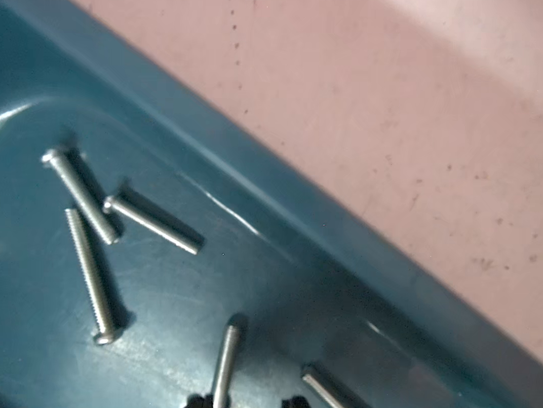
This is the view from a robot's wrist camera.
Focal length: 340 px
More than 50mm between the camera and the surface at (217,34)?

Yep.

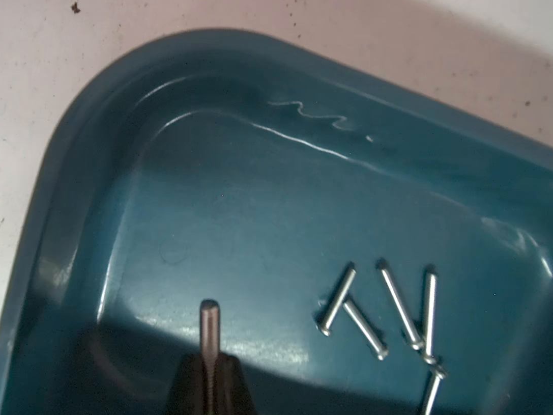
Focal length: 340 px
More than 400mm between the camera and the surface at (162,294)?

Nope.

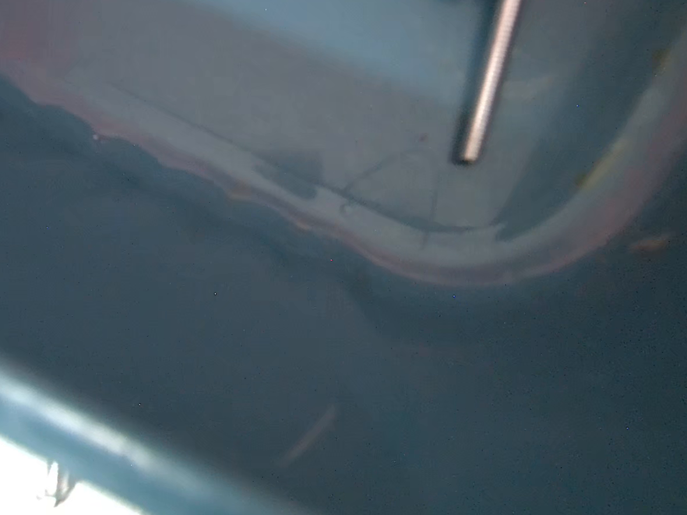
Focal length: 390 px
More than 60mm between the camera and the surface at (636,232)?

Yep.

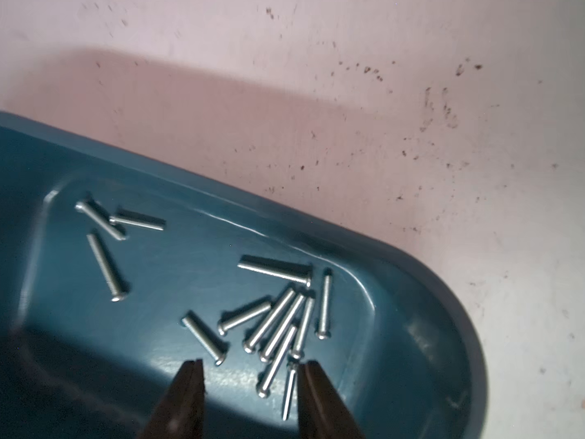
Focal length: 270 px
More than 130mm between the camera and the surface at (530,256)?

Yep.

